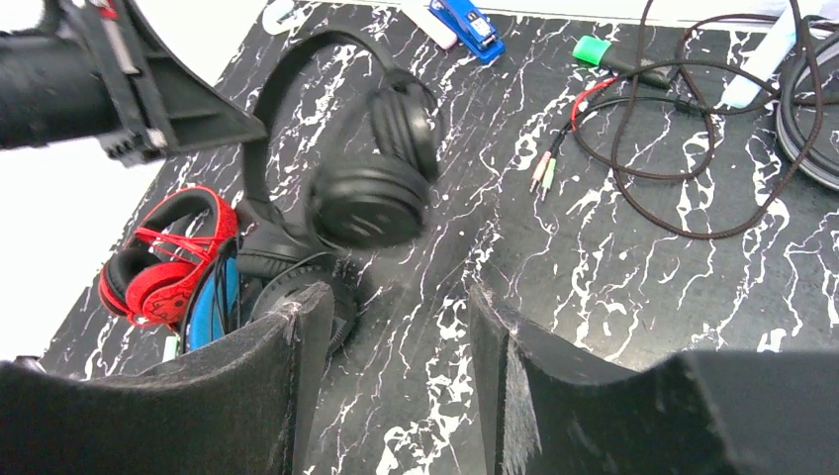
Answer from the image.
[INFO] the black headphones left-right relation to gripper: left
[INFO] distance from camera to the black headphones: 24 centimeters
